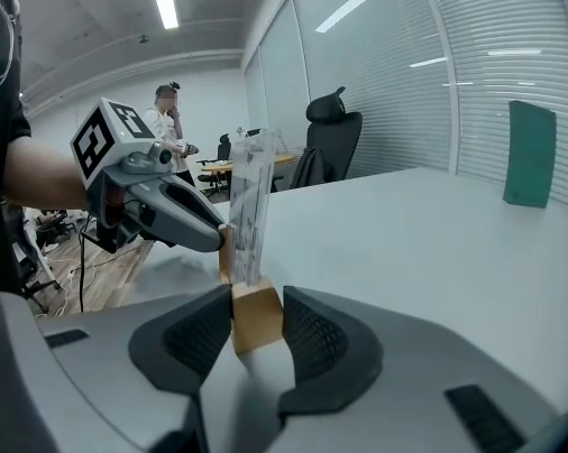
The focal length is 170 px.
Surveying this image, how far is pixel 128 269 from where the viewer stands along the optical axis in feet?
4.13

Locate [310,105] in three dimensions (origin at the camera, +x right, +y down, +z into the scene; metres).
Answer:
(0.191, -0.768, 0.935)

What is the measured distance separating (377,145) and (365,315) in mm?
1074

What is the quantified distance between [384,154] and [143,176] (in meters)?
1.08

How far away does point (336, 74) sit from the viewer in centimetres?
90.0

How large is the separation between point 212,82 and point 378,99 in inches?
133.35

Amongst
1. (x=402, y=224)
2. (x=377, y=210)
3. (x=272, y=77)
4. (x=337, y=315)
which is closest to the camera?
(x=337, y=315)

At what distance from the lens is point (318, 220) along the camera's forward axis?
317 mm

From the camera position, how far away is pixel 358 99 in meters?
0.85

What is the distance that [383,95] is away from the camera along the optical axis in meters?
0.70

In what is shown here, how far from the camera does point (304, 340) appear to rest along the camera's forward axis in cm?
9.1

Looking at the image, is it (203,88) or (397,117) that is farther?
(203,88)

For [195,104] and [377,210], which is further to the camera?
[195,104]

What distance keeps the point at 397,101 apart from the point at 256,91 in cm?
251.9

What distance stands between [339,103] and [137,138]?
950mm

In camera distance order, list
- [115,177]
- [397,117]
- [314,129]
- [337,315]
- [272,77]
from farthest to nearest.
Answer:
[272,77], [314,129], [397,117], [115,177], [337,315]

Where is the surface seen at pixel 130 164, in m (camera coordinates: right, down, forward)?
(-0.138, -0.054, 0.110)

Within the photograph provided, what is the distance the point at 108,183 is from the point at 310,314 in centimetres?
19.0

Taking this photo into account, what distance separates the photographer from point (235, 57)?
2.22 m

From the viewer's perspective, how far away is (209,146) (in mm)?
3014

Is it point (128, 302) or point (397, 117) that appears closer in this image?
point (128, 302)

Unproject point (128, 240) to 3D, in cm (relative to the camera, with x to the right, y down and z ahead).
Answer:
(-17.2, 2.1, 14.5)

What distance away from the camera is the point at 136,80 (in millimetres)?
1816
